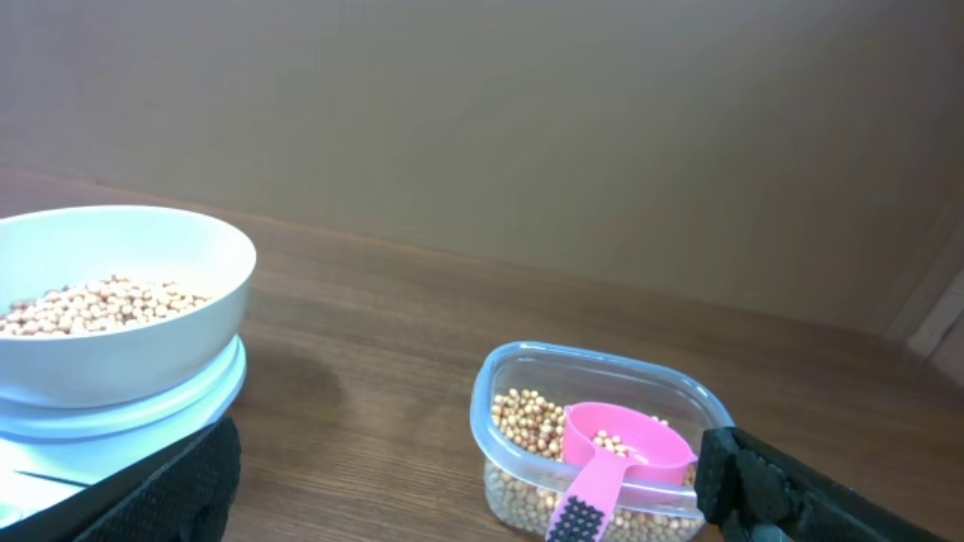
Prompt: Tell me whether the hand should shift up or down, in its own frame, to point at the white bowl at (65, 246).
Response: down

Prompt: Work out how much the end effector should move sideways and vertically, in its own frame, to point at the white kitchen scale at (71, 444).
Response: left: 22.0 centimetres, down: 12.4 centimetres

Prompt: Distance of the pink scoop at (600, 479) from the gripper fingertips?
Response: 16.3 centimetres

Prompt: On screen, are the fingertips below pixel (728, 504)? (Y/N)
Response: N

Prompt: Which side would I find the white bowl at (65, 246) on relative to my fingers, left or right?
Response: left

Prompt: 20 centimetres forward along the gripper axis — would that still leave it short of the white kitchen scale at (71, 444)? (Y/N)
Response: N

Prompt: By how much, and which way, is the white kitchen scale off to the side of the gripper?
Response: left: 22.0 centimetres

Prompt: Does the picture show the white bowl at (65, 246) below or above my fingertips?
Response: above

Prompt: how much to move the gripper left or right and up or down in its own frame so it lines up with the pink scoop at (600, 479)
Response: right: 5.8 centimetres, down: 11.6 centimetres

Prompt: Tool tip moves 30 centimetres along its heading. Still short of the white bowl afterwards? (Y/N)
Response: N

